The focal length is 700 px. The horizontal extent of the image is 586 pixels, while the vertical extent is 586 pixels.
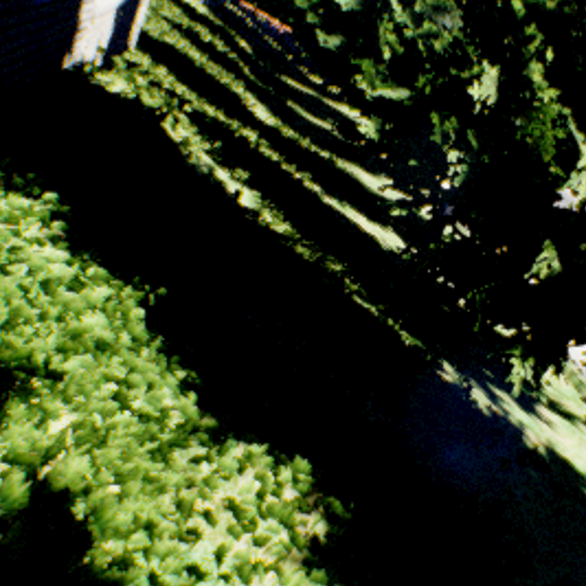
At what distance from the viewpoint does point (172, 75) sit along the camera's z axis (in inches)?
623

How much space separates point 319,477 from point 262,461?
1.29ft

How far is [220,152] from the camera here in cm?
1013

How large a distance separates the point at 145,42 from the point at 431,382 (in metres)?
13.5

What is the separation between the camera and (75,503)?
3081mm

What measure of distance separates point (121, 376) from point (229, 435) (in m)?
0.68

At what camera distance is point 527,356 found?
312 inches

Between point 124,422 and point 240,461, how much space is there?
0.68 metres

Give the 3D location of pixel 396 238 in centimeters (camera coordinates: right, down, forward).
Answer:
(205, -105, 1333)

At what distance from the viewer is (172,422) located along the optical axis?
13.1ft

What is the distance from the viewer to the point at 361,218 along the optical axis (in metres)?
13.0

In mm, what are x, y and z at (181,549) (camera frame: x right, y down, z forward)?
(-444, 1115, 3257)

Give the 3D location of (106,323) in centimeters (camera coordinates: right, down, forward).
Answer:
(-88, 15, 383)

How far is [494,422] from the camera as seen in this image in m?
7.01

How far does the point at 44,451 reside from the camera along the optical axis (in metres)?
3.12

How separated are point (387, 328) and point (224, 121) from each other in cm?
753

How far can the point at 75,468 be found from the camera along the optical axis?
310 cm

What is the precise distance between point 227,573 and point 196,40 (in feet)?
69.7
